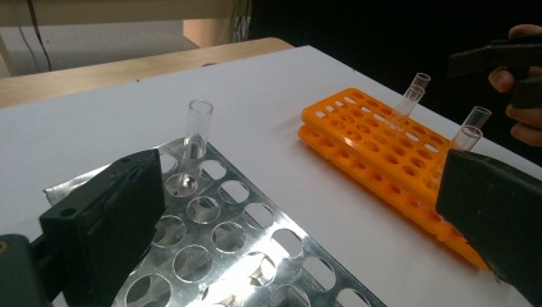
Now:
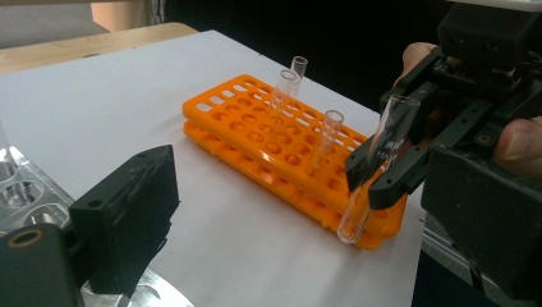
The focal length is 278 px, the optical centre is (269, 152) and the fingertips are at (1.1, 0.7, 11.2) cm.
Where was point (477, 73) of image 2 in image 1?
out of view
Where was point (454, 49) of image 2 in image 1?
out of view
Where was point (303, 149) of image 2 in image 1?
[418, 162]
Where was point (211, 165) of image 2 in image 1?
[322, 169]
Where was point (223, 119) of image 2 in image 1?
[339, 127]
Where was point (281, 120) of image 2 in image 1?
[393, 134]
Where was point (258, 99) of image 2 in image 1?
[368, 111]
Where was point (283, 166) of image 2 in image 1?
[400, 176]
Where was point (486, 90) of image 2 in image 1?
out of view
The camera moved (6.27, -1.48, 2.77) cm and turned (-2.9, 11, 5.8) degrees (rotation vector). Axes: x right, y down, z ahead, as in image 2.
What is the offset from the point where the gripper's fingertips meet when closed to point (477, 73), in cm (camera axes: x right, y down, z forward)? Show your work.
In image 1: out of view, so can't triangulate
Depth ≈ 16.7 cm
Right of the camera ≈ 12.7 cm
Down from the camera ≈ -4.8 cm
Offset = (right, down, depth) - fingertips = (12.7, -4.8, 16.7) - (1.1, 0.7, 11.2) = (11.6, -5.5, 5.5) cm
Between the fingers? no
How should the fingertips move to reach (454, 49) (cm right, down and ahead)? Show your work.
In image 1: out of view, so can't triangulate
Depth ≈ 16.6 cm
Right of the camera ≈ 11.2 cm
Down from the camera ≈ -6.3 cm
Offset = (right, down, depth) - fingertips = (11.2, -6.3, 16.6) - (1.1, 0.7, 11.2) = (10.1, -7.0, 5.4) cm
Between the fingers? no
